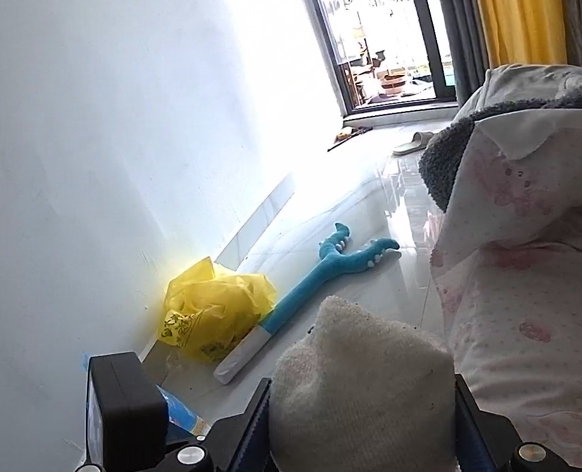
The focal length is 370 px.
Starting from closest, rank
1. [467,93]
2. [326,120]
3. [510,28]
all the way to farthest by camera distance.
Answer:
[510,28] → [467,93] → [326,120]

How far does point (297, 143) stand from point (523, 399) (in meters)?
1.71

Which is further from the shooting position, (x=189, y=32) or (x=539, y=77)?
(x=189, y=32)

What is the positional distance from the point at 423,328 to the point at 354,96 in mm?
1935

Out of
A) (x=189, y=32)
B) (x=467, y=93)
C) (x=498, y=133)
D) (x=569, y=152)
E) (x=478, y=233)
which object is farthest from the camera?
(x=467, y=93)

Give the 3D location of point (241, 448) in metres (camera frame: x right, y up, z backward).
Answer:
(-0.014, -0.051, -0.079)

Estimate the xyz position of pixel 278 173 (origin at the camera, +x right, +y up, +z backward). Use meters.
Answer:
(-0.060, 0.280, -1.641)

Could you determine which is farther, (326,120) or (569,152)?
(326,120)

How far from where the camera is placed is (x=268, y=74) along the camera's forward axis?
159.3 centimetres

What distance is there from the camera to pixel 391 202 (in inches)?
52.61

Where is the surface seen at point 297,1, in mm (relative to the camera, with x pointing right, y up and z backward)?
(-31, 1359, -1829)

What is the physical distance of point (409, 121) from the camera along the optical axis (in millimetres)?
2042

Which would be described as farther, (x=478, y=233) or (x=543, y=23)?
(x=543, y=23)

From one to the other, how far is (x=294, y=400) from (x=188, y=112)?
1.23 meters

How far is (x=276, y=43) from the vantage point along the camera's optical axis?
5.411ft

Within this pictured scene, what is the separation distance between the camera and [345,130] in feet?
7.13

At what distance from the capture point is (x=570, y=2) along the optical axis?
1.09 meters

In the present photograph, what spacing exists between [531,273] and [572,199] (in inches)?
3.28

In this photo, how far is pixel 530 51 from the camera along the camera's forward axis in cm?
134.6

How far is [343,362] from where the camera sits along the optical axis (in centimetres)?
10.3

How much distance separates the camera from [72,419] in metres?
0.74

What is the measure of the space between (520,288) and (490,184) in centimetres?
9.4

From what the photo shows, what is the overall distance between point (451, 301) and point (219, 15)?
1427 millimetres
